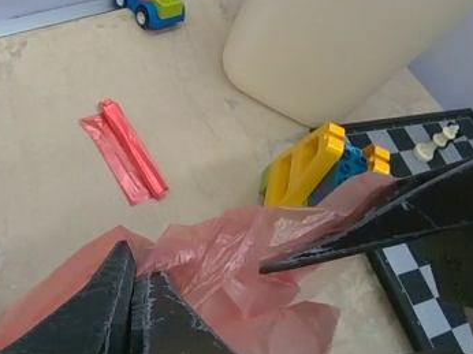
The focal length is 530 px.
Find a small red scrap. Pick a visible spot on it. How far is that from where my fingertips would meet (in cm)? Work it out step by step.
Where the fingertips would meet: at (137, 253), depth ≈ 14.8 cm
Small red scrap: at (123, 151), depth ≈ 57.1 cm
Ahead = object depth − fingertip depth = 57.1 − 14.8 = 42.3 cm
Right of the fingertips ≈ -3.8 cm
Down from the fingertips ≈ -4.0 cm
Total distance = √(ahead² + right² + down²) = √(42.3² + (-3.8)² + (-4.0)²) = 42.7 cm
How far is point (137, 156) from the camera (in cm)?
56.4
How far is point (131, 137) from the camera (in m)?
0.57
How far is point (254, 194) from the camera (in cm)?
60.3
